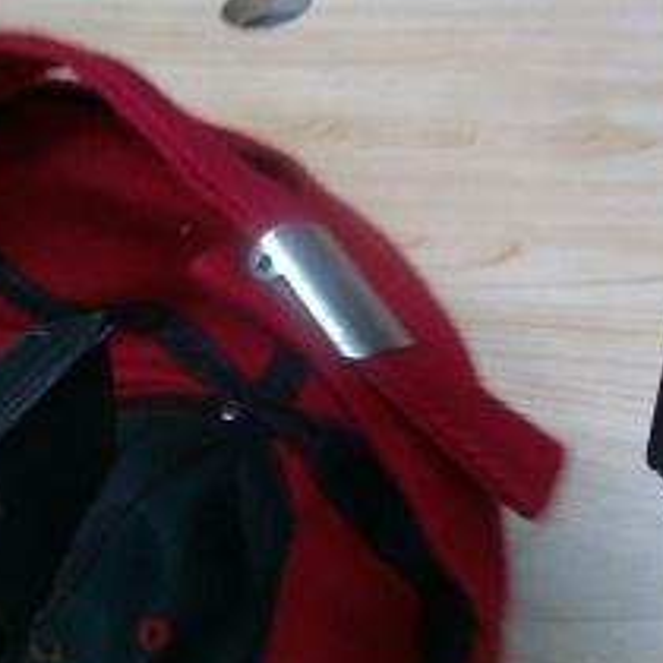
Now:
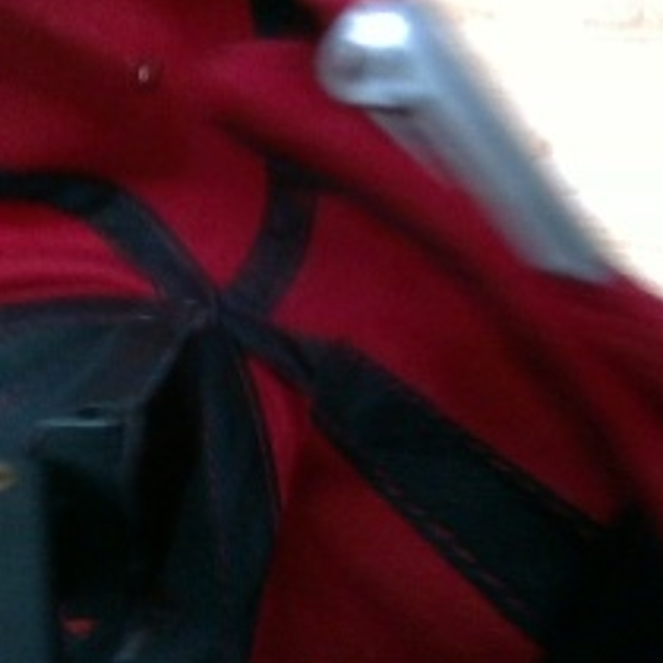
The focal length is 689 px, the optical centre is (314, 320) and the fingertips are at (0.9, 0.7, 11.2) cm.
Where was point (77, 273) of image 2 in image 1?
[145, 377]
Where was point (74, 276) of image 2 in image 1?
[143, 379]
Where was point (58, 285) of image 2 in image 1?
[132, 387]
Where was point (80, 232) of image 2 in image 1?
[146, 346]
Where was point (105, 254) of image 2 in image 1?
[166, 362]
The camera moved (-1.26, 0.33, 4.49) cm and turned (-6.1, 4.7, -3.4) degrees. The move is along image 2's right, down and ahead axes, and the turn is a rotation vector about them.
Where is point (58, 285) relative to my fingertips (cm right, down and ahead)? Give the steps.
Match in image 1: (132, 387)
Lens distortion: small, but the shift is too small to rely on once the turn is undone
Depth by eye: about 16.4 cm
Right of the camera = (x - centre x) * depth / focal length = (58 - 314) * 16.4 / 689 = -6.1 cm
Down from the camera = (y - centre y) * depth / focal length = (285 - 320) * 16.4 / 689 = -0.8 cm
From the fingertips = (right, down, depth) - fingertips = (-6.1, -0.8, 16.4) - (0.9, 0.7, 11.2) = (-7.0, -1.5, 5.2) cm
Would closing now pinch that exact spot? no
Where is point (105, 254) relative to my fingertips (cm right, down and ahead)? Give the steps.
Match in image 1: (166, 362)
Lens distortion: small
Corrected for the turn = (166, 362) rotated by (6.1, -4.7, 3.4) degrees = (106, 278)
Shift in y = 278 - 254 = 24 px
Pixels from centre = 278 - 320 = -42 px
Depth = (focal length * move down - pixels from centre * move ahead) / shift = (689 * 0.33 - (-42) * 4.49) / 24 = (227.37 - (-188.58)) / 24 = 415.95 / 24 = 17.3 cm
Right of the camera = (x - centre x) * depth / focal length = (105 - 314) * 17.3 / 689 = -5.2 cm
Down from the camera = (y - centre y) * depth / focal length = (254 - 320) * 17.3 / 689 = -1.7 cm
From the fingertips = (right, down, depth) - fingertips = (-5.2, -1.7, 17.3) - (0.9, 0.7, 11.2) = (-6.1, -2.4, 6.1) cm
Would closing now pinch that exact spot? no
